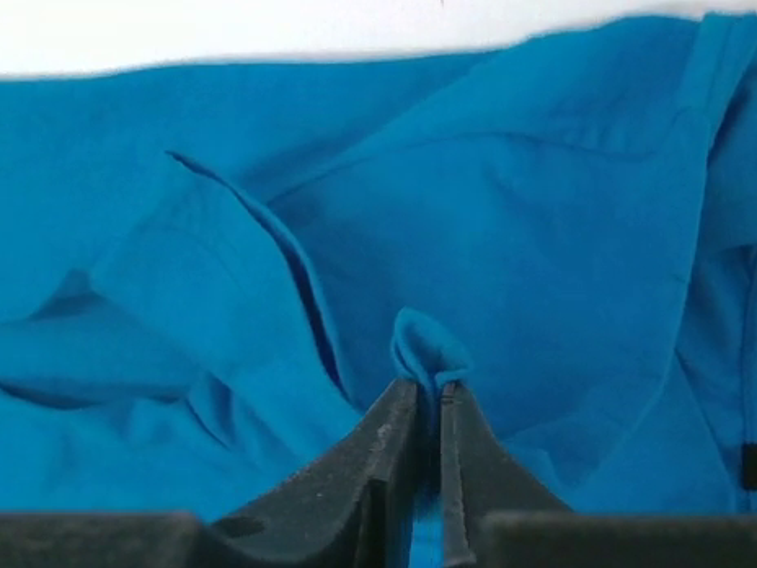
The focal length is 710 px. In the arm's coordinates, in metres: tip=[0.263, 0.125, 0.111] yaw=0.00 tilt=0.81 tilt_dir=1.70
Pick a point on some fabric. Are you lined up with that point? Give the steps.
Fabric: pixel (110, 278)
Spot straight below the gripper: (479, 341)
Gap right in the image: about -0.125 m
Gap up in the image: about 0.021 m
Image right, in the arm's axes = (cos(yaw), sin(yaw)) = (cos(0.00), sin(0.00)) = (1.000, 0.000)
Image up, in the arm's axes = (-sin(yaw), cos(yaw)) = (0.000, 1.000)
Move = gap right * image right + gap up * image up = -0.125 * (1.000, 0.000) + 0.021 * (0.000, 1.000) = (-0.125, 0.021) m
Goal = tip + move = (0.263, 0.125) + (-0.125, 0.021) = (0.138, 0.146) m
Distance to move = sqrt((-0.125)^2 + 0.021^2) = 0.127 m
Lined up (within 0.02 m)? 0.127 >= 0.02, so no
